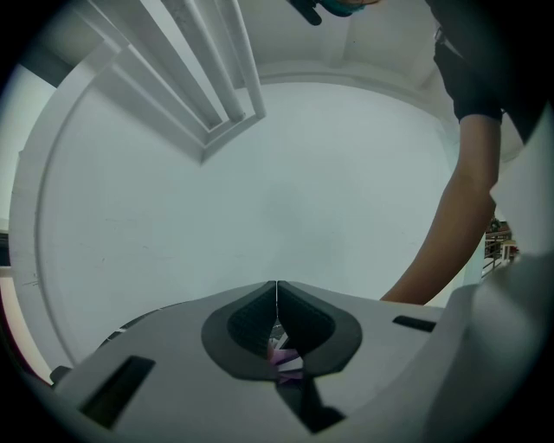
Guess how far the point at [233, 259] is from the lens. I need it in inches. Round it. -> 32 in
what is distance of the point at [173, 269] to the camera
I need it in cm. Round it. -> 65 cm
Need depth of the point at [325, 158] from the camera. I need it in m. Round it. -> 0.77 m
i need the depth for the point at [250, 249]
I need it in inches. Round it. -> 32 in
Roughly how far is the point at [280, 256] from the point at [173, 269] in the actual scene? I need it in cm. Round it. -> 68 cm
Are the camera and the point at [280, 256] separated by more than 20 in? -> yep
